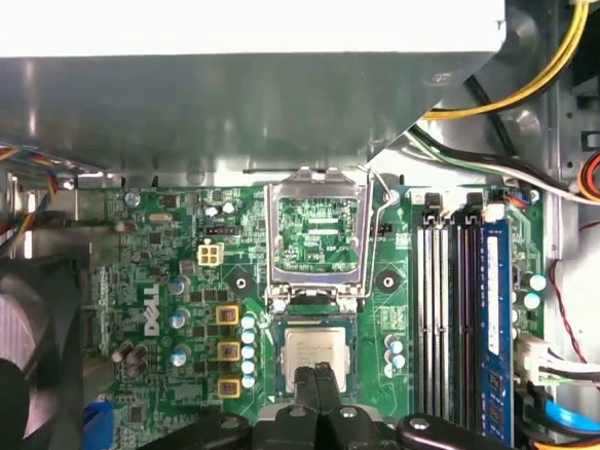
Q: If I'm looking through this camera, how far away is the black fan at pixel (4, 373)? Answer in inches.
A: ~4.6in
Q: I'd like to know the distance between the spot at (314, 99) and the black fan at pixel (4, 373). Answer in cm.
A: ~11.8cm
